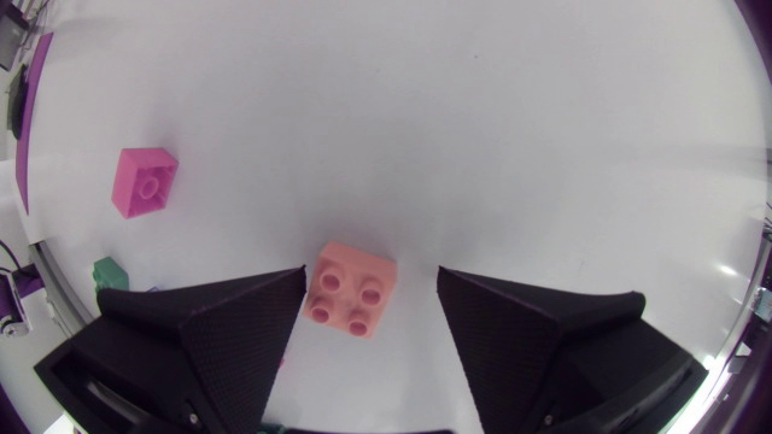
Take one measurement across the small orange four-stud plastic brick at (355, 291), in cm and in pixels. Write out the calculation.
True size ≈ 3.0 cm
Opposite edges: (312, 276), (386, 302)
Size in the image = √((386 − 312)² + (302 − 276)²) = 78 px
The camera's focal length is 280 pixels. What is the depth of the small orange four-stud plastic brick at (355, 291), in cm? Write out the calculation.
Depth = focal length × true size ÷ size in the image = 280 × 3.0 ÷ 78 = 10.8 cm
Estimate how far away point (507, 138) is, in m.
0.10
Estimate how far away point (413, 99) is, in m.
0.11
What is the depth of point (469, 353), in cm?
7.9
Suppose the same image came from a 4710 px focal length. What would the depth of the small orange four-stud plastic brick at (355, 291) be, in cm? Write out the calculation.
Depth = focal length × true size ÷ size in the image = 4710 × 3.0 ÷ 78 = 181.2 cm
